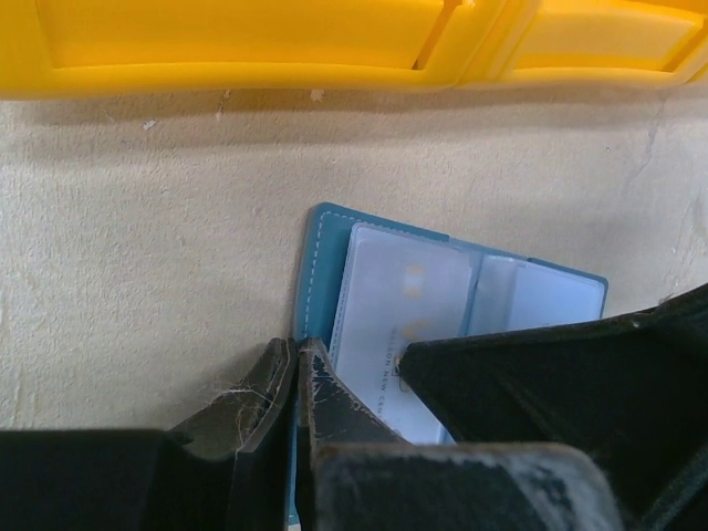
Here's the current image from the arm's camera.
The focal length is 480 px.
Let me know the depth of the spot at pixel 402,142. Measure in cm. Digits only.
16.9
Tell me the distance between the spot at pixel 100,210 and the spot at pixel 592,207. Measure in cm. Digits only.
20.7
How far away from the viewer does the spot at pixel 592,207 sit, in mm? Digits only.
228
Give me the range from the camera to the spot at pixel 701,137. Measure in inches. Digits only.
10.7
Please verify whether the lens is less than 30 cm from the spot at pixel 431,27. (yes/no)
yes
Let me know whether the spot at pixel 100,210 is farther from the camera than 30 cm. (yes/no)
no
